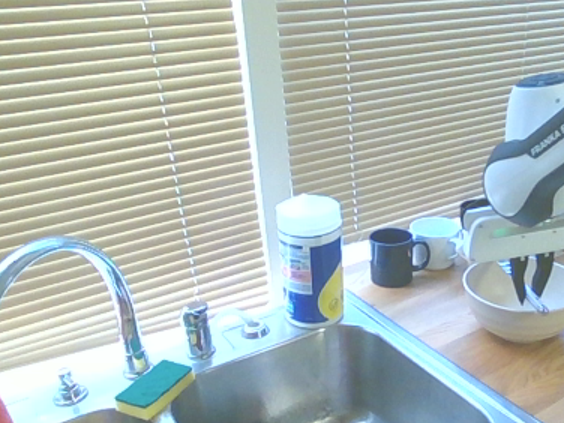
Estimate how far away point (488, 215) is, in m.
0.81
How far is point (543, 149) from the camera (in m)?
0.59
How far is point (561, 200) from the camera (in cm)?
63.7
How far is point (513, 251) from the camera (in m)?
0.84
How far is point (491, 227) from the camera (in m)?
0.81
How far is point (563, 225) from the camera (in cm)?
82.2
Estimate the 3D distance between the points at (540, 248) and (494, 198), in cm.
21.4
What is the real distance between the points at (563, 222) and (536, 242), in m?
0.04
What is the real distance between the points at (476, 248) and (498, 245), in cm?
3.2
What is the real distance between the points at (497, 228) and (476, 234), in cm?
3.0
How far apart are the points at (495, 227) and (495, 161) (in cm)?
17.9
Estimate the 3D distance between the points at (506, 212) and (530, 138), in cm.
9.0
